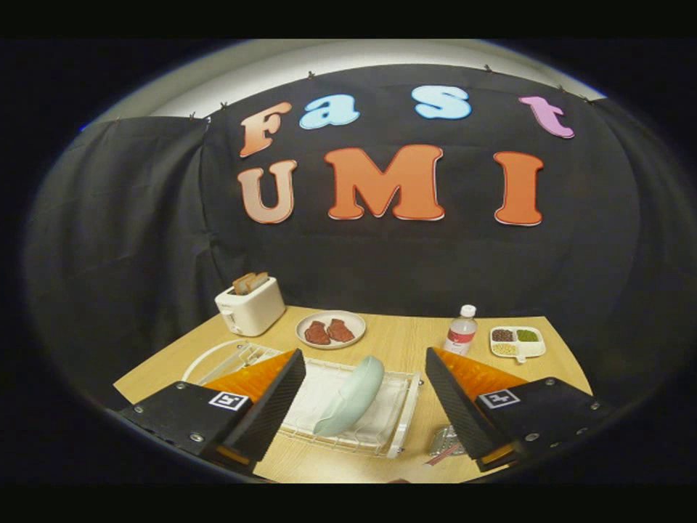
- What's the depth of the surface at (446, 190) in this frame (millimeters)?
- Close to 597 millimeters.
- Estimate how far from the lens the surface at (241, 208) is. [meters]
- About 0.865 meters from the camera.
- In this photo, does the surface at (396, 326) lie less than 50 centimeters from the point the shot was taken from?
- no
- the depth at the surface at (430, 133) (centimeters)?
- The surface at (430, 133) sits about 54.7 centimeters away.
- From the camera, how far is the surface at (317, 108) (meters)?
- About 0.618 meters.
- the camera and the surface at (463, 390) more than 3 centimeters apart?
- yes
